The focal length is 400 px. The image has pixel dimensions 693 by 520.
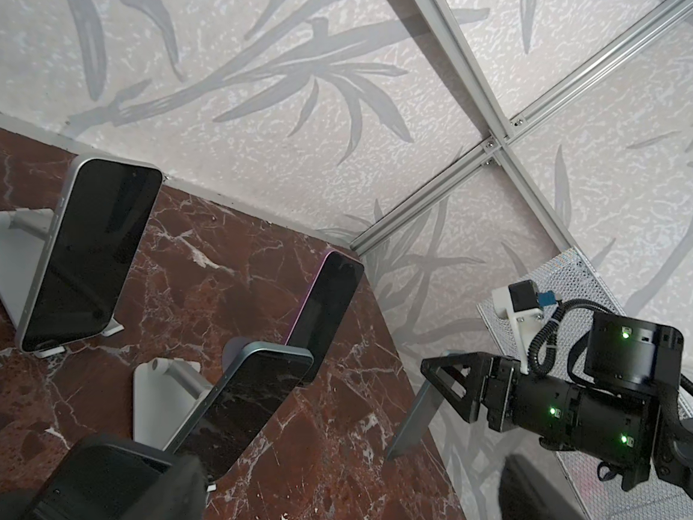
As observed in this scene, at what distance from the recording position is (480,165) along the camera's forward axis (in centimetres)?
82.0

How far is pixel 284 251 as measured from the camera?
68.0 cm

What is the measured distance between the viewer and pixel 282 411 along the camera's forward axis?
492 millimetres

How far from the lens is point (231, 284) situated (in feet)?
1.758

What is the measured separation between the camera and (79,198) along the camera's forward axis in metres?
0.270

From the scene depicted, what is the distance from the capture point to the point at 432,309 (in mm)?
852

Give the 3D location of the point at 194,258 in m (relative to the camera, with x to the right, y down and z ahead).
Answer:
(-0.190, -0.002, 0.508)

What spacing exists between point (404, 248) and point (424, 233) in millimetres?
56

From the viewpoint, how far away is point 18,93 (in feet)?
1.367

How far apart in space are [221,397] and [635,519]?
617 mm

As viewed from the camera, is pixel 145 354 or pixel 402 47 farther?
pixel 402 47

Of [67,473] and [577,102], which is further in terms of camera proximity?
[577,102]

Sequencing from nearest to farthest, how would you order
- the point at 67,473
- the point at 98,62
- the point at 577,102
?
the point at 67,473, the point at 98,62, the point at 577,102

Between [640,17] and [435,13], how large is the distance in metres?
0.456

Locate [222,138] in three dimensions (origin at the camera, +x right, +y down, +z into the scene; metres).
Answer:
(-0.173, -0.160, 0.566)

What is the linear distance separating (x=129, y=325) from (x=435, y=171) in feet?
2.121

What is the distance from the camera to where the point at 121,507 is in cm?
20.6

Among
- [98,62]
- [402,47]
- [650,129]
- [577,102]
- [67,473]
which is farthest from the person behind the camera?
[577,102]

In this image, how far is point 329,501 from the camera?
0.478 meters

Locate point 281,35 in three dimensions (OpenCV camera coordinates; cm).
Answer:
(-7.7, -25.1, 47.8)

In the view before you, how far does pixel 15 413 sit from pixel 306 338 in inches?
9.55

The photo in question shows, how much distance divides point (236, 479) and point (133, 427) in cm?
11.3

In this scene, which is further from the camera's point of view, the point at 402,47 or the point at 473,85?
the point at 473,85
